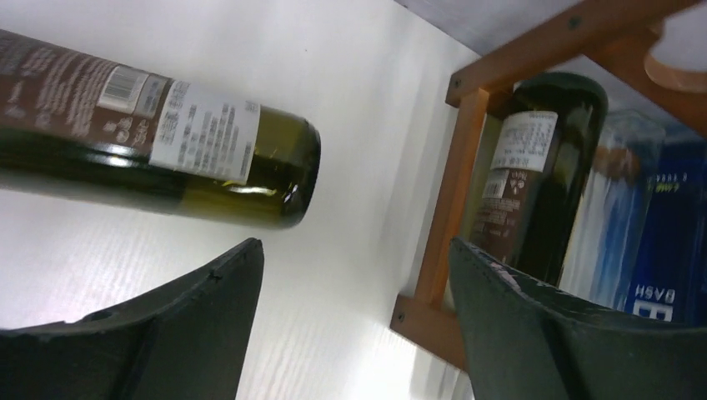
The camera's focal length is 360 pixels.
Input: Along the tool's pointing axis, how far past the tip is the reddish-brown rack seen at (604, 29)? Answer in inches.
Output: 4.8 in
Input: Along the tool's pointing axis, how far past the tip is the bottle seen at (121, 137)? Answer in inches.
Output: 1.8 in
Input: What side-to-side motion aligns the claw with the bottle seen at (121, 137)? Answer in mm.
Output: Left 106 mm
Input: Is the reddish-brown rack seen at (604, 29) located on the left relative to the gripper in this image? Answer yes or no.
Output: No
